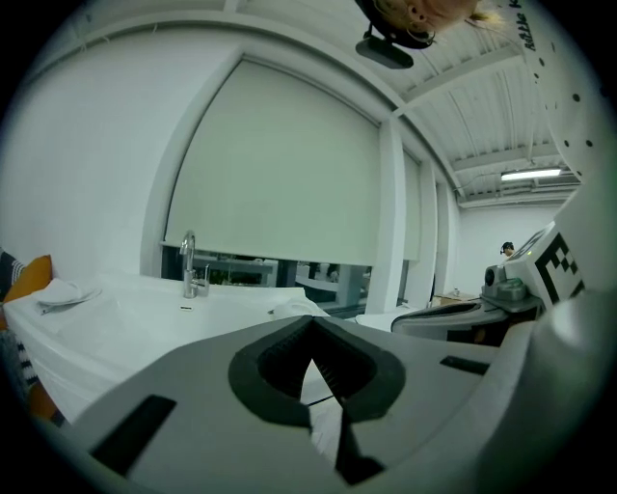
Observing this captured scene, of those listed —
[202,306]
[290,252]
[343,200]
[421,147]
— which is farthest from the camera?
[421,147]

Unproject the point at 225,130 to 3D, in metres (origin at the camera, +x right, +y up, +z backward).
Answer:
(-0.512, 0.706, -0.677)

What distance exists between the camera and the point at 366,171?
1.203 m

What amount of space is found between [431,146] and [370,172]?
152.6 cm

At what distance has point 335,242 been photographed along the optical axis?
3.484 feet

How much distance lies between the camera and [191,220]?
0.646 m

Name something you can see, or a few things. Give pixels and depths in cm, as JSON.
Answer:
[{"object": "chrome faucet", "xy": [190, 266], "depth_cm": 46.2}]

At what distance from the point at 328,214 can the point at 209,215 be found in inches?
29.70

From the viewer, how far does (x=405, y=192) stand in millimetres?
1258

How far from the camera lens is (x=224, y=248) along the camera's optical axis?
2.406ft

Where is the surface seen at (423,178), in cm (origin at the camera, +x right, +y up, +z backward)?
(173.0, 102.2, -175.6)

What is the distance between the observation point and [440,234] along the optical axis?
7.030 ft

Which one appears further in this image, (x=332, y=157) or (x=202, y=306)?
(x=332, y=157)

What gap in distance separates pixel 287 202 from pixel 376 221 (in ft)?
2.789

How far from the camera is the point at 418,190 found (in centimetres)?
177.1

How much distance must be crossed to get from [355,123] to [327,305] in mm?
1916

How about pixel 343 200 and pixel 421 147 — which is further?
pixel 421 147

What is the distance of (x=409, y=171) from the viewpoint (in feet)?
5.406
